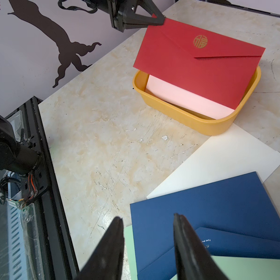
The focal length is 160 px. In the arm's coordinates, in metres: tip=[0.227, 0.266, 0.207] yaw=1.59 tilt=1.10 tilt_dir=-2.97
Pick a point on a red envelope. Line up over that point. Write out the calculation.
Red envelope: pixel (195, 65)
Where the gripper would land: (184, 241)
Offset right in the picture: about 0.065 m
Offset up in the picture: about 0.264 m
Picture right, in the arm's axes = (cos(yaw), sin(yaw)) = (cos(1.59), sin(1.59)) = (-0.019, 1.000)
Picture up, in the arm's axes = (-sin(yaw), cos(yaw)) = (-1.000, -0.019)
Move = offset right * picture right + offset up * picture up = 0.065 * (-0.019, 1.000) + 0.264 * (-1.000, -0.019) = (-0.265, 0.060) m
New position = tip + move = (0.227, 0.266) + (-0.265, 0.060) = (-0.038, 0.326) m
Distance to move = sqrt((-0.265)^2 + 0.060^2) = 0.272 m
Lined up before the move (within 0.02 m)? 0.272 >= 0.02, so no
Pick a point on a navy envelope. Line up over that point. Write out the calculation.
Navy envelope: pixel (208, 201)
Where the gripper would land: (184, 241)
Offset right in the picture: about 0.046 m
Offset up in the picture: about 0.052 m
Picture right, in the arm's axes = (cos(yaw), sin(yaw)) = (cos(1.59), sin(1.59)) = (-0.019, 1.000)
Picture up, in the arm's axes = (-sin(yaw), cos(yaw)) = (-1.000, -0.019)
Move = offset right * picture right + offset up * picture up = 0.046 * (-0.019, 1.000) + 0.052 * (-1.000, -0.019) = (-0.053, 0.045) m
New position = tip + move = (0.227, 0.266) + (-0.053, 0.045) = (0.174, 0.311) m
Distance to move = sqrt((-0.053)^2 + 0.045^2) = 0.070 m
Lined up before the move (within 0.02 m)? 0.070 >= 0.02, so no
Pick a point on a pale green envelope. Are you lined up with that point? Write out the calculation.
Pale green envelope: pixel (244, 267)
Where the gripper would land: (184, 241)
Offset right in the picture: about 0.077 m
Offset up in the picture: about -0.027 m
Picture right, in the arm's axes = (cos(yaw), sin(yaw)) = (cos(1.59), sin(1.59)) = (-0.019, 1.000)
Picture up, in the arm's axes = (-sin(yaw), cos(yaw)) = (-1.000, -0.019)
Move = offset right * picture right + offset up * picture up = 0.077 * (-0.019, 1.000) + (-0.027) * (-1.000, -0.019) = (0.026, 0.078) m
New position = tip + move = (0.227, 0.266) + (0.026, 0.078) = (0.253, 0.344) m
Distance to move = sqrt(0.026^2 + 0.078^2) = 0.082 m
Lined up (within 0.02 m)? 0.082 >= 0.02, so no
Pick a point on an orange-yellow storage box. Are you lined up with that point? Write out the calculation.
Orange-yellow storage box: pixel (195, 121)
Where the gripper would land: (184, 241)
Offset right in the picture: about 0.047 m
Offset up in the picture: about 0.165 m
Picture right, in the arm's axes = (cos(yaw), sin(yaw)) = (cos(1.59), sin(1.59)) = (-0.019, 1.000)
Picture up, in the arm's axes = (-sin(yaw), cos(yaw)) = (-1.000, -0.019)
Move = offset right * picture right + offset up * picture up = 0.047 * (-0.019, 1.000) + 0.165 * (-1.000, -0.019) = (-0.166, 0.044) m
New position = tip + move = (0.227, 0.266) + (-0.166, 0.044) = (0.061, 0.310) m
Distance to move = sqrt((-0.166)^2 + 0.044^2) = 0.172 m
Lined up (within 0.02 m)? 0.172 >= 0.02, so no
